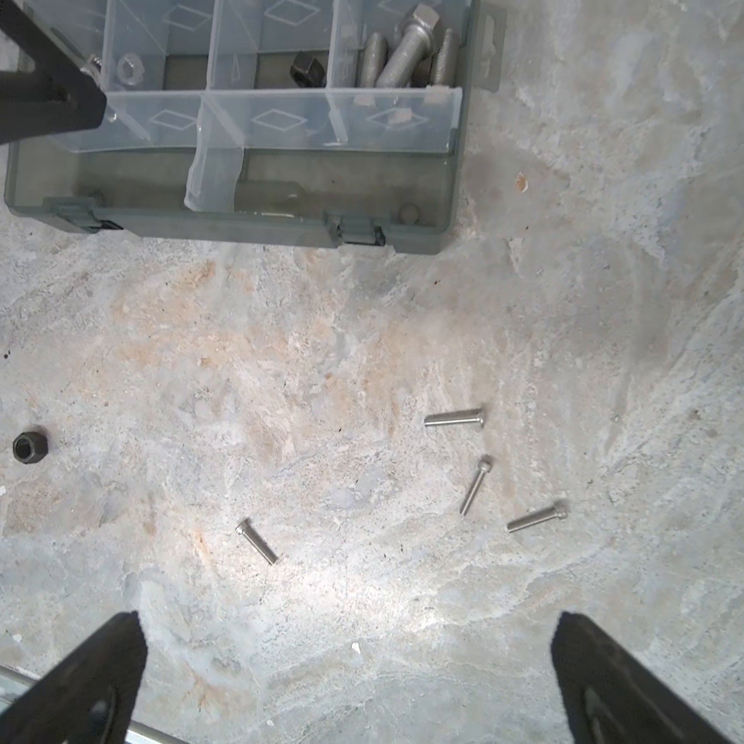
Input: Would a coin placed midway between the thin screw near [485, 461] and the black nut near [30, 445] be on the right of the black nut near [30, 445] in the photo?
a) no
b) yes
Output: b
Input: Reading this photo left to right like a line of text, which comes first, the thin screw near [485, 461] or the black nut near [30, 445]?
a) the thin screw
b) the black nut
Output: b
